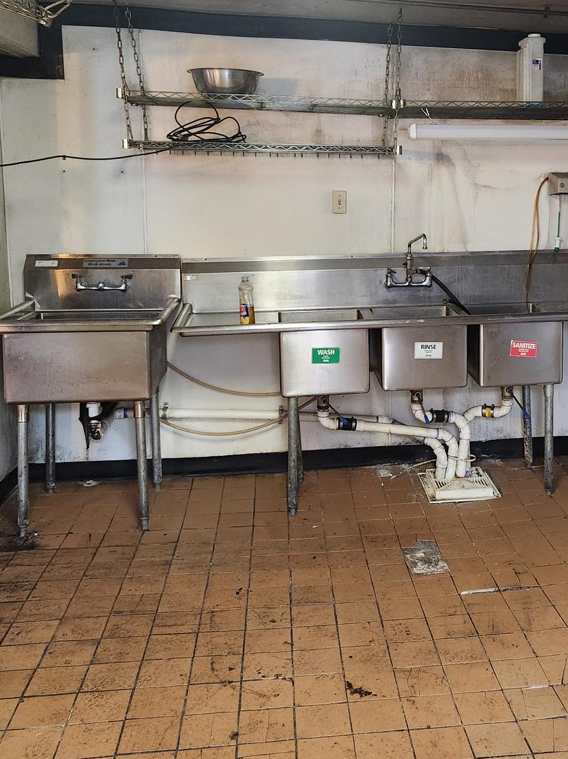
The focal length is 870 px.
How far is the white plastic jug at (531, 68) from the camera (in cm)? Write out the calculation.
Opposite edges: (531, 34), (530, 103)
Real size ~ 35.4 cm
Apparent size = sqrt((531 - 530)**2 + (103 - 34)**2) = 69 px
Distance = focal length * real size / apparent size = 870 * 35.4 / 69 = 446.3 cm
